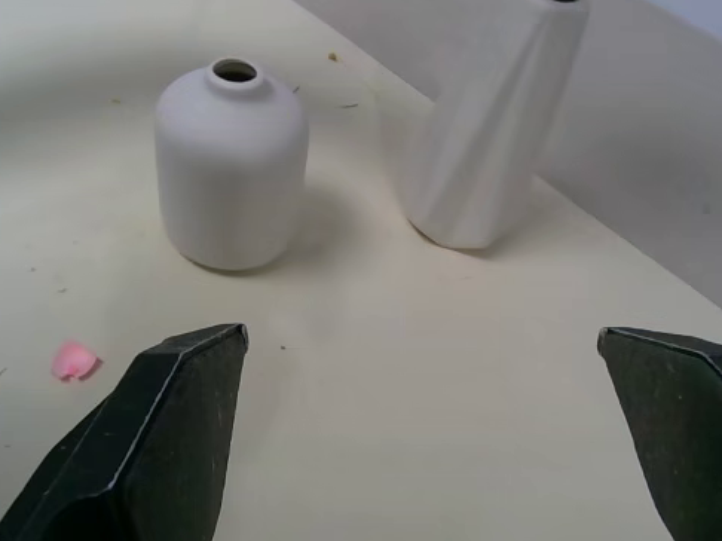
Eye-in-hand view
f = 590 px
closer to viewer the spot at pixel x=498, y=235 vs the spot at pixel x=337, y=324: spot at pixel x=337, y=324
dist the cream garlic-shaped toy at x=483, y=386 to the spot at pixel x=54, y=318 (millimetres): cream garlic-shaped toy not visible
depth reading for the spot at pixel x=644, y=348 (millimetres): 89
